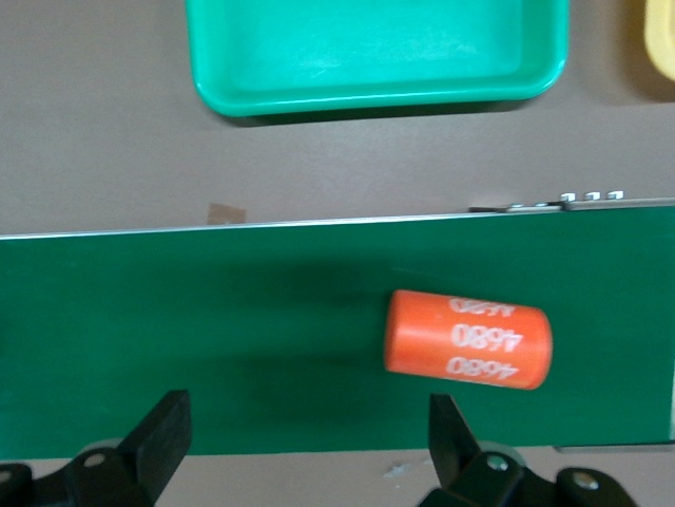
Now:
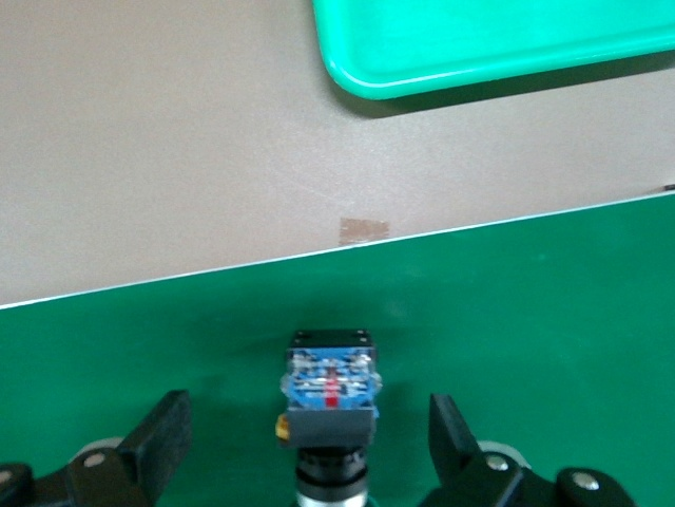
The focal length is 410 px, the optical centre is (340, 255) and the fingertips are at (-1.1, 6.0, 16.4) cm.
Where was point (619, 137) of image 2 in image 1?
[438, 164]
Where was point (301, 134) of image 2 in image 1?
[179, 134]
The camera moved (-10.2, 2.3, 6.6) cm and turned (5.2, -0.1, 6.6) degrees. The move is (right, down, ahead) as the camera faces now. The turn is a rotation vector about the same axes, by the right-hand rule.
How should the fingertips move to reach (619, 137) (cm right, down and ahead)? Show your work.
In image 1: (438, 164)
Lens distortion: small
With the camera's turn undone = (438, 164) rotated by (-5.2, 0.1, -6.6) degrees = (428, 192)
Shift in x = 428 − 619 = -191 px
Pixels from centre = 428 − 340 = 88 px
Depth = (focal length × move right − pixels from centre × move ahead) / shift = (410 × (-10.2) − 88 × 6.6) / (-191) = (-4182 − 580.8) / (-191) = -4762.8 / (-191) = 24.9 cm
Right of the camera ≈ 17.2 cm
Down from the camera ≈ -7.2 cm
From the fingertips = (right, down, depth) − fingertips = (17.2, -7.2, 24.9) − (-1.1, 6.0, 16.4) = (18.3, -13.2, 8.5) cm
If I closed now, would that point be between the fingertips? no
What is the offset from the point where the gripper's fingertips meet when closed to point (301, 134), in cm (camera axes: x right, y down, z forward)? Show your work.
In image 1: (179, 134)
Lens distortion: small
With the camera's turn undone = (179, 134) rotated by (-5.2, 0.1, -6.6) degrees = (173, 192)
Shift in x = 173 − 301 = -128 px
Pixels from centre = 173 − 340 = -167 px
Depth = (focal length × move right − pixels from centre × move ahead) / shift = (410 × (-10.2) − (-167) × 6.6) / (-128) = (-4182 − (-1102.2)) / (-128) = -3079.8 / (-128) = 24.1 cm
Right of the camera = (x − centre x) × depth / focal length = (301 − 340) × 24.1 / 410 = -2.3 cm
Down from the camera = (y − centre y) × depth / focal length = (134 − 255) × 24.1 / 410 = -7.1 cm
From the fingertips = (right, down, depth) − fingertips = (-2.3, -7.1, 24.1) − (-1.1, 6.0, 16.4) = (-1.2, -13.1, 7.7) cm
If I closed now, would that point be between the fingertips? no
